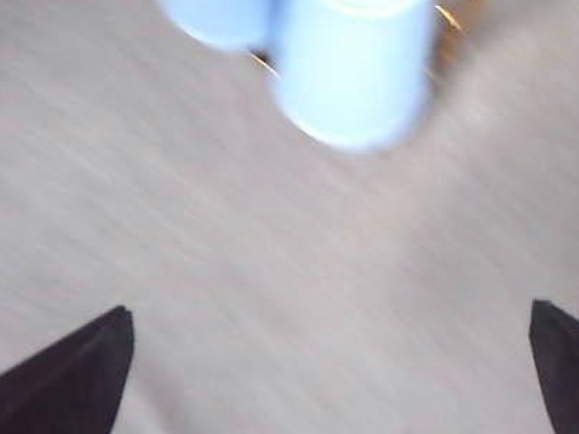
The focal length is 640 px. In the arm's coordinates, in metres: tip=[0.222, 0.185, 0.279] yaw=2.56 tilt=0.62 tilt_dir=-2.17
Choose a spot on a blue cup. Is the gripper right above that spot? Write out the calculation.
Blue cup: at (354, 40)
Where the gripper would land: (323, 331)
Offset right in the image ≈ 0.009 m
Offset up in the image ≈ 0.115 m
Image right, in the arm's axes = (cos(yaw), sin(yaw)) = (cos(2.56), sin(2.56)) = (-0.836, 0.549)
Image up, in the arm's axes = (-sin(yaw), cos(yaw)) = (-0.549, -0.836)
Move = offset right · image right + offset up · image up = 0.009 · (-0.836, 0.549) + 0.115 · (-0.549, -0.836) = (-0.071, -0.091) m
Goal = tip + move = (0.222, 0.185) + (-0.071, -0.091) = (0.151, 0.094) m
Length of the move = √((-0.071)² + (-0.091)²) = 0.115 m
Lined up (within 0.02 m)? 0.115 ≥ 0.02, so no
